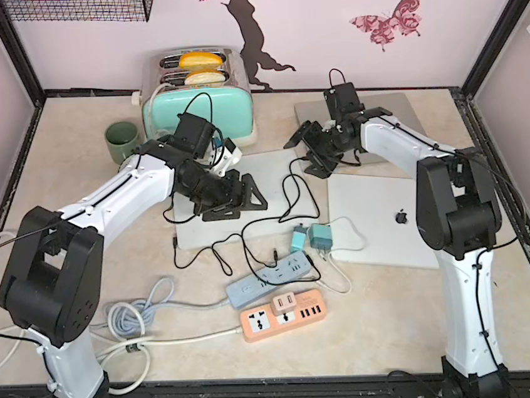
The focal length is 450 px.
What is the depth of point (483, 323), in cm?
63.3
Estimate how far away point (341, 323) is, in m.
0.851
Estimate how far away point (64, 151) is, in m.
1.106
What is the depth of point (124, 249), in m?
0.949
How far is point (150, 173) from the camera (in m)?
0.616
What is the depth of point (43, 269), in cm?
50.9
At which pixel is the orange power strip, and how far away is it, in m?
(257, 323), 0.825 m
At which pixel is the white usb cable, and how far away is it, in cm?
(365, 244), 92.5 cm
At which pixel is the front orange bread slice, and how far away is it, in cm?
(194, 78), 99.6 cm
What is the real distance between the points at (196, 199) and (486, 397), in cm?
51.4
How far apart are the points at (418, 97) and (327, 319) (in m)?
0.663
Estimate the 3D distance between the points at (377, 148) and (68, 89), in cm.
87.9
